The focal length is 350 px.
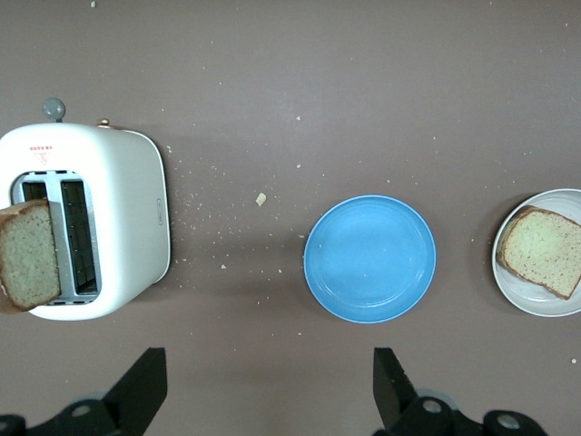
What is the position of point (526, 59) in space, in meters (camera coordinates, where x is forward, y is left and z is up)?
(0.505, -0.337, 0.235)

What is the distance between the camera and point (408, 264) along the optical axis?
545 millimetres

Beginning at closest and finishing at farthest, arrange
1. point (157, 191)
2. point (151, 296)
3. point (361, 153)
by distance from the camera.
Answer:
point (157, 191) < point (361, 153) < point (151, 296)

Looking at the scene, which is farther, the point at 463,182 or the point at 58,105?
the point at 463,182

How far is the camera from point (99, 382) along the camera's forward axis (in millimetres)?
586

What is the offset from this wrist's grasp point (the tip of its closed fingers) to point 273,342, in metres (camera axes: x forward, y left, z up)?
(0.409, 0.022, -0.135)

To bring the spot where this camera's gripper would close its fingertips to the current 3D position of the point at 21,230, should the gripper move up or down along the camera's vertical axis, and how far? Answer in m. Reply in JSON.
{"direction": "up", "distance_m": 0.054}

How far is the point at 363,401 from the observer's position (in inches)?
23.25

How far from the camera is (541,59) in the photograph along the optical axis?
0.505 metres

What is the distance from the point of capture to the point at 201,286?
21.98 inches

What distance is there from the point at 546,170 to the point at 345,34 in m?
0.365

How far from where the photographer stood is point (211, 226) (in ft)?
1.781

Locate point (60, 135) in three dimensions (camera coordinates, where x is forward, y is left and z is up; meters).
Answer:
(0.364, 0.243, 0.090)

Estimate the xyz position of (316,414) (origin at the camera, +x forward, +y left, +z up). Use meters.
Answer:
(0.595, -0.039, -0.328)

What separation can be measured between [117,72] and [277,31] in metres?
0.239

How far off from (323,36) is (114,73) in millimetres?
307

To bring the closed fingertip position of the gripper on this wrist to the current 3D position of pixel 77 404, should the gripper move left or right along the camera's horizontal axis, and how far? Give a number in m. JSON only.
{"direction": "left", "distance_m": 0.055}

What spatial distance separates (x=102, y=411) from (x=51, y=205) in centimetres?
35.3

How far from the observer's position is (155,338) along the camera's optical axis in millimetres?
572

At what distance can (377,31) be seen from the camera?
1.636 feet

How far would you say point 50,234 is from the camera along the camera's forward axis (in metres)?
0.382

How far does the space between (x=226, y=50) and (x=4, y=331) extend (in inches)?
22.56

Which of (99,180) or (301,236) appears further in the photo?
(301,236)

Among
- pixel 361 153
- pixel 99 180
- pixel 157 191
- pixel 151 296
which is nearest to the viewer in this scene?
pixel 99 180

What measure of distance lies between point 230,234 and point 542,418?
0.610 meters

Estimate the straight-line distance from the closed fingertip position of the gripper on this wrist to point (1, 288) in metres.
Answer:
0.296

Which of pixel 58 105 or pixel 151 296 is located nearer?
pixel 58 105
